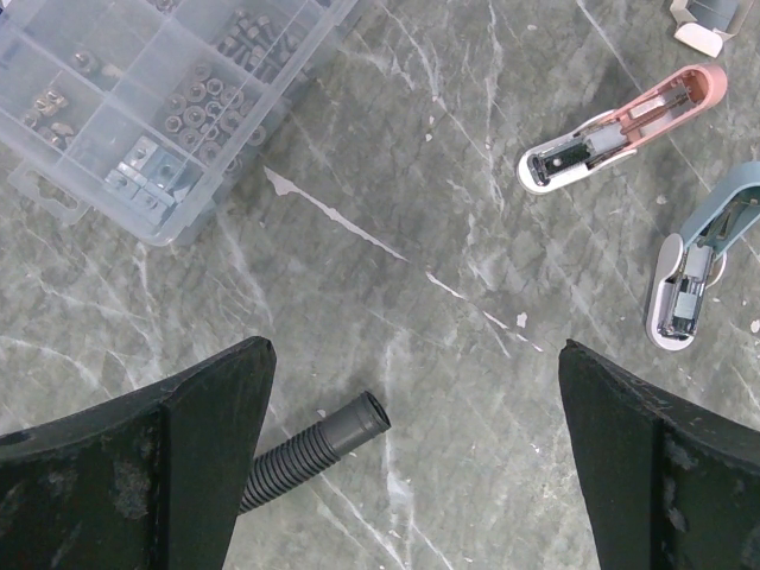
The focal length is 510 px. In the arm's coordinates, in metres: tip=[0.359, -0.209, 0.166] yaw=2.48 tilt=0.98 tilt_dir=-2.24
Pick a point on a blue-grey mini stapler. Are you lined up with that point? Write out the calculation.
Blue-grey mini stapler: at (741, 198)
Where the gripper would land if it went straight down: (421, 340)
Gap right in the image ≈ 0.159 m
Gap up in the image ≈ 0.073 m
Image right, in the arm's axes = (cos(yaw), sin(yaw)) = (cos(2.48), sin(2.48)) = (-0.789, 0.614)
Image up, in the arm's axes = (-sin(yaw), cos(yaw)) = (-0.614, -0.789)
Move = gap right × image right + gap up × image up = 0.159 × (-0.789, 0.614) + 0.073 × (-0.614, -0.789) = (-0.170, 0.040) m
New position = tip + move = (0.359, -0.209) + (-0.170, 0.040) = (0.189, -0.169) m
Distance to move = √((-0.170)² + 0.040²) = 0.175 m
Lined up (within 0.02 m)? 0.175 ≥ 0.02, so no
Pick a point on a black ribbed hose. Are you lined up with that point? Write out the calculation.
Black ribbed hose: at (315, 448)
Where the gripper would land if it went straight down: (421, 340)
Gap right in the image ≈ -0.056 m
Gap up in the image ≈ -0.057 m
Image right, in the arm's axes = (cos(yaw), sin(yaw)) = (cos(2.48), sin(2.48)) = (-0.789, 0.614)
Image up, in the arm's axes = (-sin(yaw), cos(yaw)) = (-0.614, -0.789)
Move = gap right × image right + gap up × image up = -0.056 × (-0.789, 0.614) + (-0.057) × (-0.614, -0.789) = (0.079, 0.011) m
New position = tip + move = (0.359, -0.209) + (0.079, 0.011) = (0.438, -0.198) m
Distance to move = √(0.079² + 0.011²) = 0.080 m
Lined up (within 0.02 m)? 0.080 ≥ 0.02, so no
